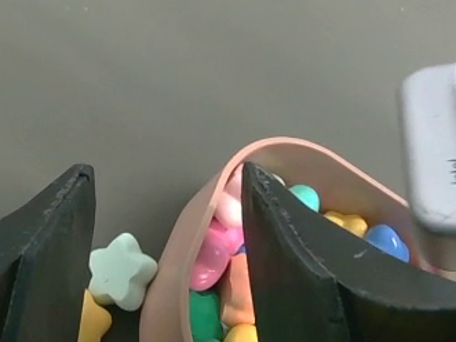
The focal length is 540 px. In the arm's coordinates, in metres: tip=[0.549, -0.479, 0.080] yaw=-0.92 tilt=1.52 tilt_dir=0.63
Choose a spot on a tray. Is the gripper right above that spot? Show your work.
Tray: pixel (157, 320)
Going straight down, the gripper lands at: (120, 234)
Offset right in the image: about 0.011 m
Offset up in the image: about -0.028 m
Image right, in the arm's axes = (cos(yaw), sin(yaw)) = (cos(-0.92), sin(-0.92)) = (0.606, -0.796)
Image up, in the arm's axes = (-sin(yaw), cos(yaw)) = (0.796, 0.606)
Move = offset right * image right + offset up * image up = 0.011 * (0.606, -0.796) + (-0.028) * (0.796, 0.606) = (-0.016, -0.026) m
Goal = tip + move = (0.549, -0.479) + (-0.016, -0.026) = (0.533, -0.505) m
Distance to move = sqrt((-0.016)^2 + (-0.026)^2) = 0.031 m
Lined up (within 0.02 m)? 0.031 >= 0.02, so no
